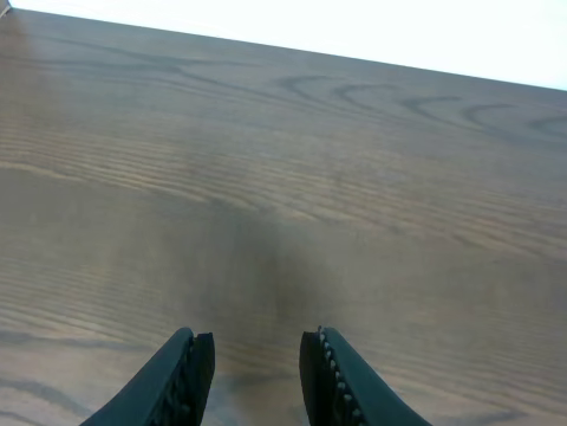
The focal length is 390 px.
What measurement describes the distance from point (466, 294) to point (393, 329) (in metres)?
0.100

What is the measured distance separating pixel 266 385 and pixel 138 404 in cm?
32.9

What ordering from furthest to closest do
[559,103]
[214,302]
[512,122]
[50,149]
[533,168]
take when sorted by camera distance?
[559,103]
[512,122]
[533,168]
[50,149]
[214,302]

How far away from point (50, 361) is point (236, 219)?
0.785 ft

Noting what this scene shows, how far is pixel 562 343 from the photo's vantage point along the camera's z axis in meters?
0.422

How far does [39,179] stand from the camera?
45.6 cm

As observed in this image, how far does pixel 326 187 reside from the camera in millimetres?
504

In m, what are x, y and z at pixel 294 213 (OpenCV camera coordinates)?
(0.013, 0.001, 0.474)

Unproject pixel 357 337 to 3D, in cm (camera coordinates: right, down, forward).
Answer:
(7.5, 12.8, 39.8)

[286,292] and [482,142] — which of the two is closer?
[286,292]

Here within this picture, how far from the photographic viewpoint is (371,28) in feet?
2.079

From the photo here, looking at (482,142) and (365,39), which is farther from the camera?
(365,39)

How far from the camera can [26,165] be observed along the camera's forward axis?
465mm

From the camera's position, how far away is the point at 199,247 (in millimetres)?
431

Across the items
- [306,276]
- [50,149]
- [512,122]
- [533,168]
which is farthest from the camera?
[512,122]

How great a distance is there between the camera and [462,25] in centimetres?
61.9

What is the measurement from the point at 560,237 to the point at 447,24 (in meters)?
0.359

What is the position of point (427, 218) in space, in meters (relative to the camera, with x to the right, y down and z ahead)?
(0.180, 0.007, 0.496)

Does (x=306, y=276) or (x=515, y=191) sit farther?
(x=515, y=191)

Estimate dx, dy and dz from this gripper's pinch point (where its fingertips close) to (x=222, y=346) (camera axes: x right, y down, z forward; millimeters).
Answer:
(-53, 98, 281)

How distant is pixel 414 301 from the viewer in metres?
0.429

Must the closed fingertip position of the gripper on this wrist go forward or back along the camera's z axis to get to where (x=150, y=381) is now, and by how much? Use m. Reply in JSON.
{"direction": "back", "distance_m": 0.029}

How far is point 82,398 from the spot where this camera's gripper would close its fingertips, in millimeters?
324

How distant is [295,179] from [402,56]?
1.094 ft

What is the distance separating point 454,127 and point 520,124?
0.113 meters

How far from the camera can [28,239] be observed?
1.341 ft

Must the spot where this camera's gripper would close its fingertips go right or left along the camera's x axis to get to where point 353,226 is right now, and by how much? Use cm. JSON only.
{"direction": "right", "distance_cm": 9.2}
